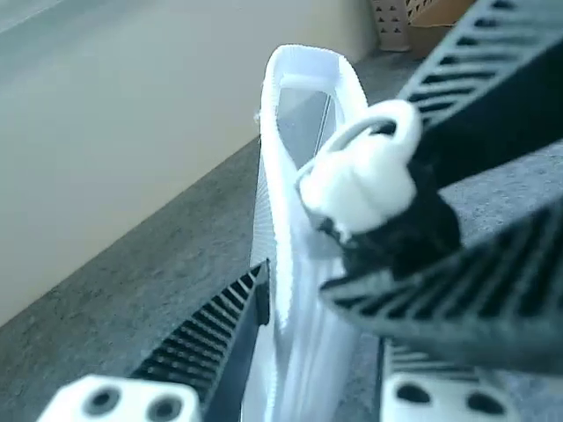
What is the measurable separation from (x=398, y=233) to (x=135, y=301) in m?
0.363

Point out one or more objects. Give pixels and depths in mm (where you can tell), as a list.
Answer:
- cardboard box (422, 13): 598 mm
- knob (361, 176)

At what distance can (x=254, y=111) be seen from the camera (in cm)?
53.3

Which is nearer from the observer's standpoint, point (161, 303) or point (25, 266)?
point (161, 303)

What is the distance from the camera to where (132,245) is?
1.520 feet

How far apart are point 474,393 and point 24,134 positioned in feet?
1.466

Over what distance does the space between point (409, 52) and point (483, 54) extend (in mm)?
568

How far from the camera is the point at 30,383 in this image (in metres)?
0.358

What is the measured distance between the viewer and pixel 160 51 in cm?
43.9

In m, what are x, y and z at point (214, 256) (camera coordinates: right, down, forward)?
(-0.067, 0.047, 0.398)

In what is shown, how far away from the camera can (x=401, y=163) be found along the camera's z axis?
2.99 inches

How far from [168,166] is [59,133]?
12.2 centimetres

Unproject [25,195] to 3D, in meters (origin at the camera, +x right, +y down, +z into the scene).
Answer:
(-0.265, -0.015, 0.415)

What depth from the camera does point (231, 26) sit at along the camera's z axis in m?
0.475

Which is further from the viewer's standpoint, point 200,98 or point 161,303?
point 200,98

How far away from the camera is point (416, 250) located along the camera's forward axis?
8.1 centimetres

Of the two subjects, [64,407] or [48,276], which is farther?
[48,276]

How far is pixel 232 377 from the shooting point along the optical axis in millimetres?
95
